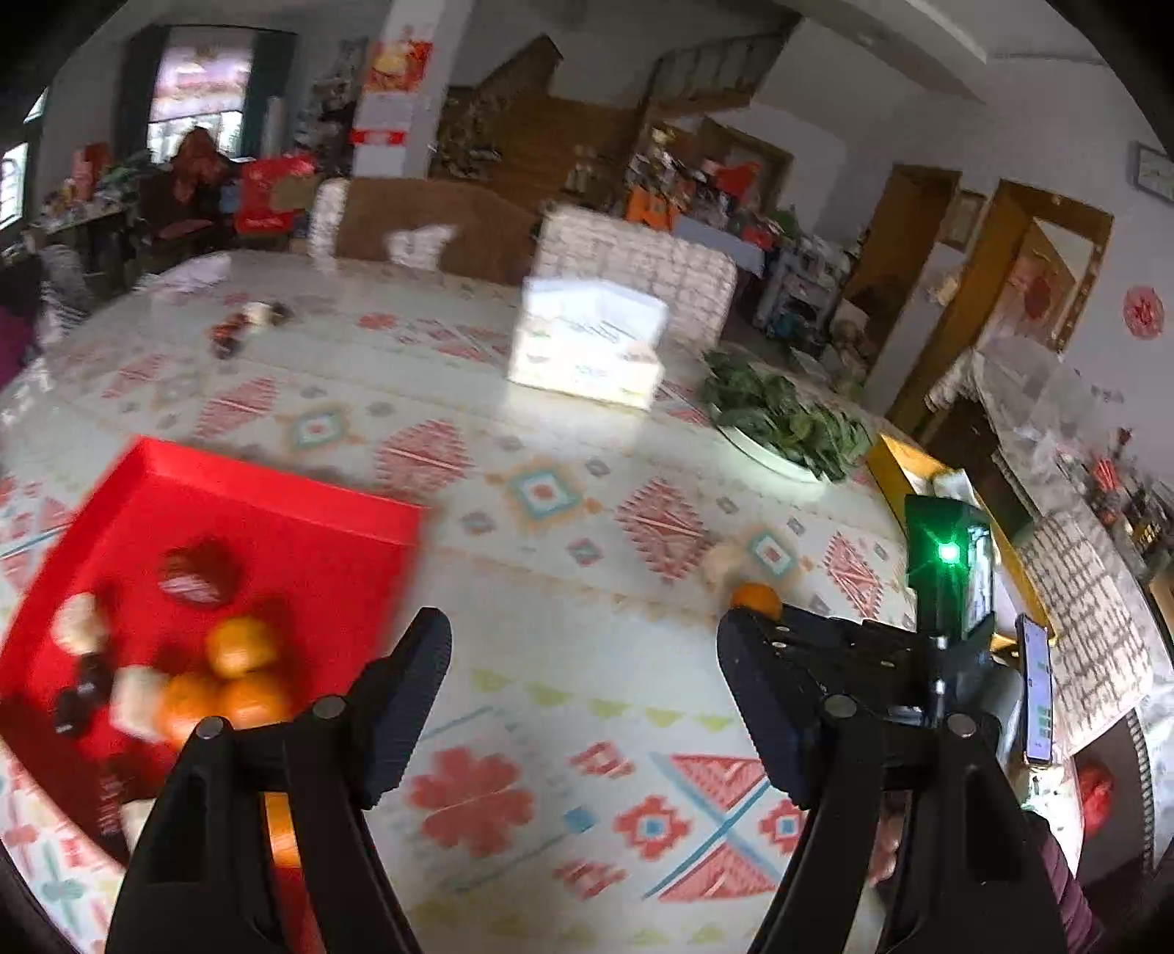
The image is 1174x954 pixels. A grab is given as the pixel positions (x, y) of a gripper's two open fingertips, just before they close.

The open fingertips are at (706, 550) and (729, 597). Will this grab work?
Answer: Yes

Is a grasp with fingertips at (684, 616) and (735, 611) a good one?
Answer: No

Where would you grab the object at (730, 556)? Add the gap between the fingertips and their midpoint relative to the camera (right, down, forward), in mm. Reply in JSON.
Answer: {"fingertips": [[688, 545], [746, 594]], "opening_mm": 52, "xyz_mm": [89, 51, 294]}

